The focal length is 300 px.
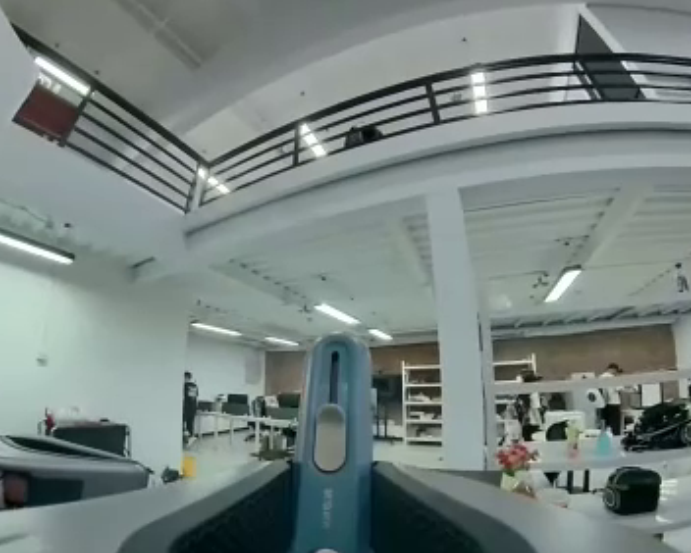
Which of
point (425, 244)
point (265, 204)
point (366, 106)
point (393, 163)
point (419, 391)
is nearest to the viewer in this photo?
point (393, 163)

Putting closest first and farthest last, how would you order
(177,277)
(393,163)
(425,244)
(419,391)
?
(393,163), (425,244), (177,277), (419,391)

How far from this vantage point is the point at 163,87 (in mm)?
3727

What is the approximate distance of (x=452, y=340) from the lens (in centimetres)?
149.0

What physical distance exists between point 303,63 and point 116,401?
452.6 centimetres

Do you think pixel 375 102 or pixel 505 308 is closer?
pixel 505 308

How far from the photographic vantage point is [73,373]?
2.40m

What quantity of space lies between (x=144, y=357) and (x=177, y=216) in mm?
1953

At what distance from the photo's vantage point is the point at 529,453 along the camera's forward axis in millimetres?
795

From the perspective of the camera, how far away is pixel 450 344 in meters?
1.49

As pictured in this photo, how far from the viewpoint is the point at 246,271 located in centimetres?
354.2

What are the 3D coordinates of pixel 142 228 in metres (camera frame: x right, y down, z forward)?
(-1.864, -0.500, 2.445)

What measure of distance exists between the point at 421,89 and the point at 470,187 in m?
1.37

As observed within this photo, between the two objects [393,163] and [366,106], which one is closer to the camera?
[393,163]

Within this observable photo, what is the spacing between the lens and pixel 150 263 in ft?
10.38

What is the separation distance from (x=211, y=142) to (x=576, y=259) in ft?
20.94

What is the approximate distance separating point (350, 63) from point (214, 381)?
6215mm

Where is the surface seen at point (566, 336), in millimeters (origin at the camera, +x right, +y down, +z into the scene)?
(4388, 1040, 5030)

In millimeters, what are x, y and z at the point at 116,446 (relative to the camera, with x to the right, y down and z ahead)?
(-2347, 1641, 2224)

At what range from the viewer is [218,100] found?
3.59 metres

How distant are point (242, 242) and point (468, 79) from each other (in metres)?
2.37

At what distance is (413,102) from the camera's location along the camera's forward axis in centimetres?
243.3

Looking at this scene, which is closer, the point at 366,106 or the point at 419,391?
the point at 366,106
